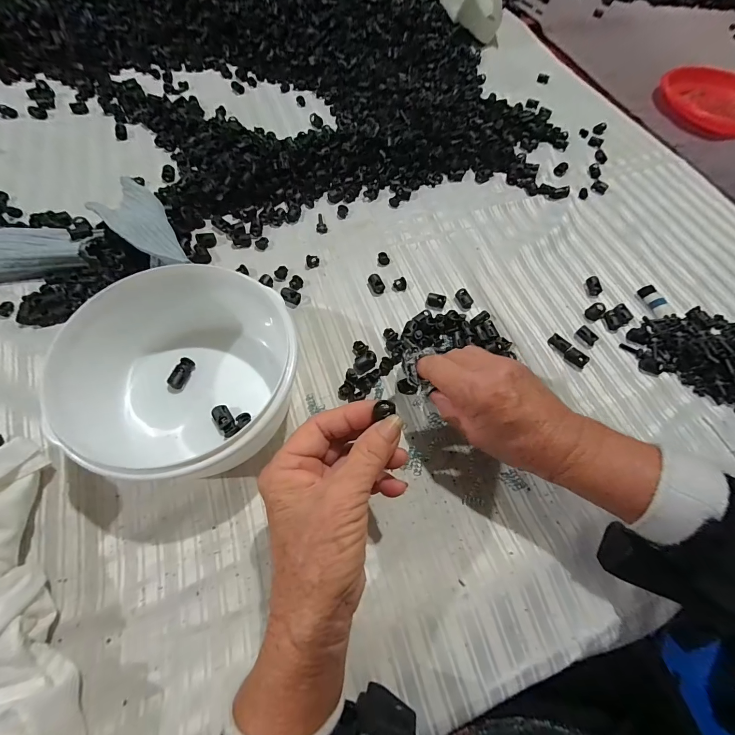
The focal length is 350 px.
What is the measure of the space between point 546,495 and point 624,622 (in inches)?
3.59

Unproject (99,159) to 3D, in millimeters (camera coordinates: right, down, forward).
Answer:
(-339, -263, 442)

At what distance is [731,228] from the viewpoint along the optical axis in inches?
17.42

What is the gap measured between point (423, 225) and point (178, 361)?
30.7 cm

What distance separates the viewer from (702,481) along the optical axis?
8.09 inches

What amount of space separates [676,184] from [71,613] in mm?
797

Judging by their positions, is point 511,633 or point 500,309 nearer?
point 511,633

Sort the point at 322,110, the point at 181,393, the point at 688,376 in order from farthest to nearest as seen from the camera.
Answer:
the point at 322,110
the point at 688,376
the point at 181,393

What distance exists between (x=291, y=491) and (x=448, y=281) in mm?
287

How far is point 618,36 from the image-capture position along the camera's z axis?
0.68 m

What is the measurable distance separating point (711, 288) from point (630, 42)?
0.63 meters

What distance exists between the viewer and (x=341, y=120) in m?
0.50

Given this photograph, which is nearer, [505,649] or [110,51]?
[505,649]

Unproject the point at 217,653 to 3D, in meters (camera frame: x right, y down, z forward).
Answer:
(-0.096, 0.183, 0.223)

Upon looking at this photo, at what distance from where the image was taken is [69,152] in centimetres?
44.3

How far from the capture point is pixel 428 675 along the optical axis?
0.733 feet

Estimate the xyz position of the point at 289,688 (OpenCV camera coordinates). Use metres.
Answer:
(-0.035, 0.144, 0.157)

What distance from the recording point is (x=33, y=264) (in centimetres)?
33.2

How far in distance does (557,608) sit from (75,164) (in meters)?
0.68

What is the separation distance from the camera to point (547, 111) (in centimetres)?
54.7

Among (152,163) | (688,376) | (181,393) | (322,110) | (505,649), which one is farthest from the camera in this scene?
(322,110)

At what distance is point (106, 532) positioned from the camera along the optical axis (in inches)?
9.86

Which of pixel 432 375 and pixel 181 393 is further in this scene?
pixel 181 393
